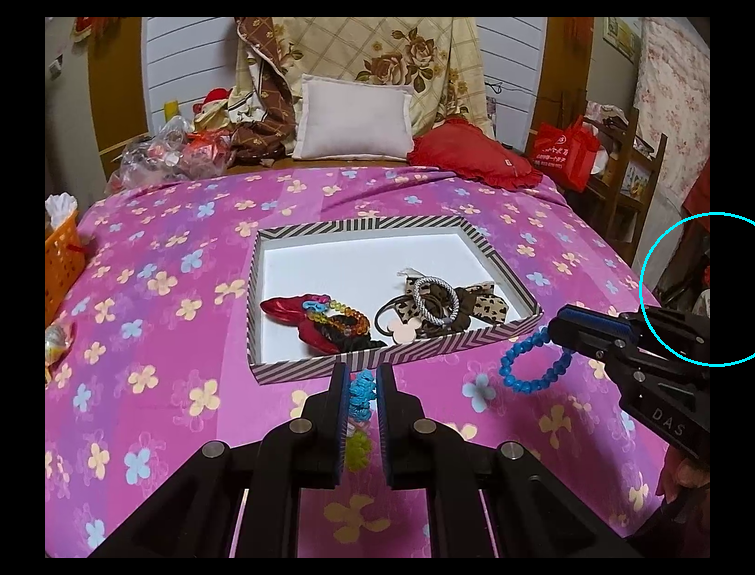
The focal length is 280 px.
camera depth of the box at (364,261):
38.9 centimeters
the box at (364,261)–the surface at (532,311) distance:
23.2 centimeters
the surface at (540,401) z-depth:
24.8 centimeters
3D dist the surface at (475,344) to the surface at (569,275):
28.9 centimeters
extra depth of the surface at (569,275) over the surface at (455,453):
36.4 centimeters
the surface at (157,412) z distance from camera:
19.6 centimeters
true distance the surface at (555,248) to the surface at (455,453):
56.0 centimeters
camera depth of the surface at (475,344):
29.0 centimeters
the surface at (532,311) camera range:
31.6 centimeters
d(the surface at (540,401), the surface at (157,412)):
39.4 centimeters
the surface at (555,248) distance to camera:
49.0 centimeters
